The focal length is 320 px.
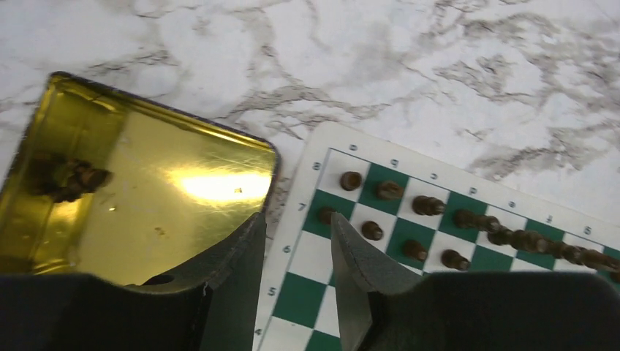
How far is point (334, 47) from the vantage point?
27.8 centimetres

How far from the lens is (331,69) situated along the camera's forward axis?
277mm

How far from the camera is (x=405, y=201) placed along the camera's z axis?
0.27 meters

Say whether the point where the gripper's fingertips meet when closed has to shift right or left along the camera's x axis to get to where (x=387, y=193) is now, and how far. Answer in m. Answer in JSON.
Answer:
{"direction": "right", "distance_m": 0.064}

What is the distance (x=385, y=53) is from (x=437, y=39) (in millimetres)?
49

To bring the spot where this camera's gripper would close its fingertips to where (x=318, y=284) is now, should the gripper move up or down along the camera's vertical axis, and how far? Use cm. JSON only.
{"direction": "down", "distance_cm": 7.1}

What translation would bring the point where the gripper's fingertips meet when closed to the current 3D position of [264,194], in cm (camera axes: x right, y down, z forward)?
(-3.4, -0.6, 11.7)

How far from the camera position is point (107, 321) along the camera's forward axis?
38 mm

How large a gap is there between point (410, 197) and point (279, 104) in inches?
5.45

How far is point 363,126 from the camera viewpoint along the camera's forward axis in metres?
0.28

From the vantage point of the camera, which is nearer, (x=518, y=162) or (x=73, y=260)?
(x=73, y=260)

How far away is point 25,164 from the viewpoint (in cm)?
21.8

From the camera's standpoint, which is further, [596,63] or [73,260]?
[596,63]

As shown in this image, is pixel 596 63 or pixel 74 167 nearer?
pixel 74 167

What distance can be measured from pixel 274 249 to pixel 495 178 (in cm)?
20.4

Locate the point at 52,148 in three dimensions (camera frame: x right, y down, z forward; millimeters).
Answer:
(-197, -23, 236)

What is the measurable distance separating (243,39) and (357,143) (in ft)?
0.44

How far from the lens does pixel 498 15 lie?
285mm

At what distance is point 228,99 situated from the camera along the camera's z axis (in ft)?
0.89

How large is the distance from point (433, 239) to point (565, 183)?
13.1cm

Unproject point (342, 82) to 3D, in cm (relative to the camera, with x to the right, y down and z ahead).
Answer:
(2.6, -8.4, 27.7)

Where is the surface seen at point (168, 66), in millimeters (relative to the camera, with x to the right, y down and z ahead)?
(-124, -97, 271)

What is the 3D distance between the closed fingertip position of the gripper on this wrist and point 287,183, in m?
0.12

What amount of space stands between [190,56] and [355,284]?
0.869 feet

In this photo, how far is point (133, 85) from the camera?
26.9 centimetres
